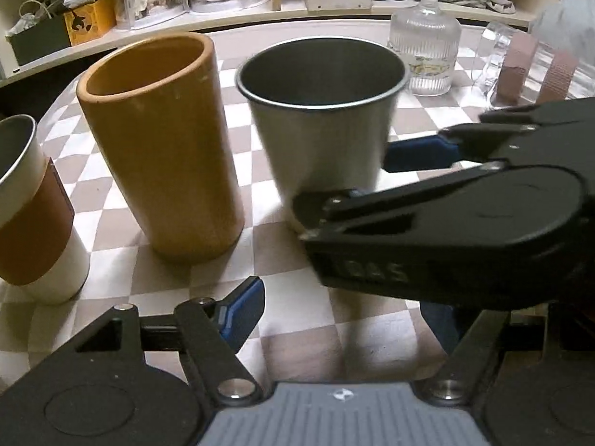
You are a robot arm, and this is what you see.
[request] The steel cup @ x=323, y=128 — how wide is it in reality? Answer in mm. Number only.
[reply] 64
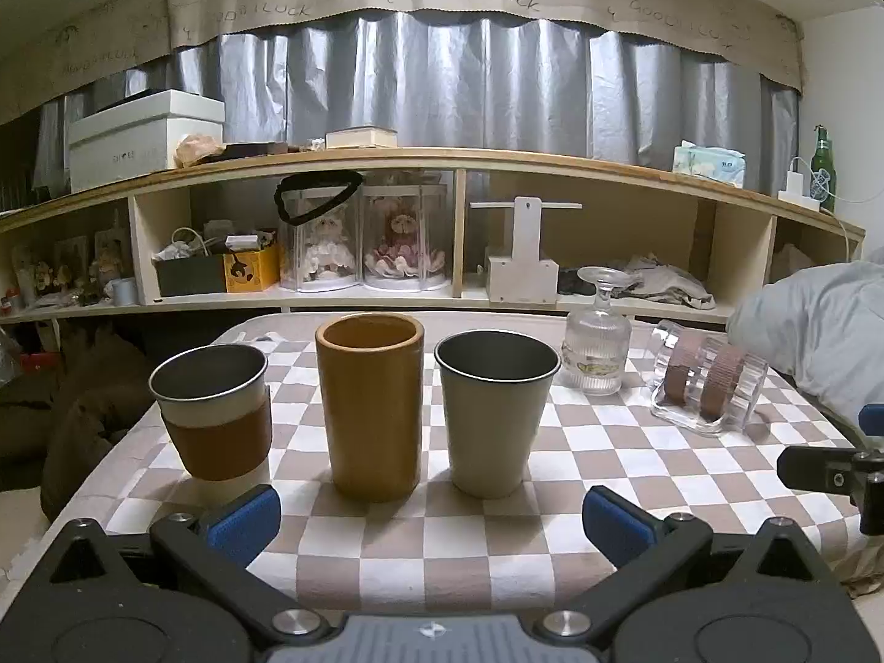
[request] The grey steel cup @ x=494, y=410 — how wide is it in reality? Answer in mm. Number only.
[reply] 67
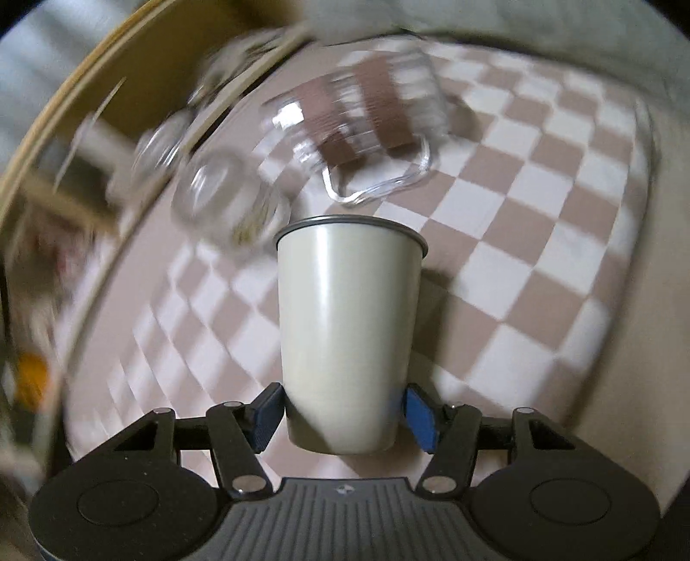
[request] The cream cup @ x=347, y=328 — how wide is it in reality? Answer in mm. Number only.
[reply] 57
